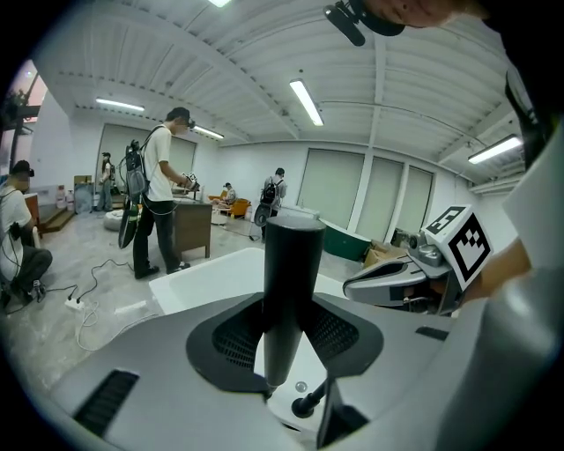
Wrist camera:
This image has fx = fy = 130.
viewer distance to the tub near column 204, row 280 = 64 centimeters
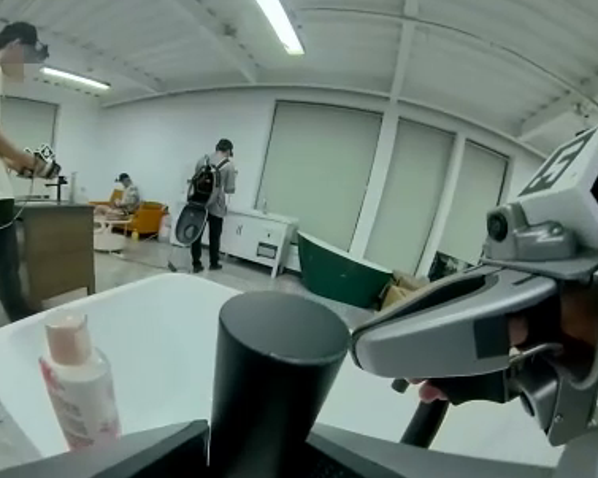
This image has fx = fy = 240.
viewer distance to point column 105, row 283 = 176 centimeters
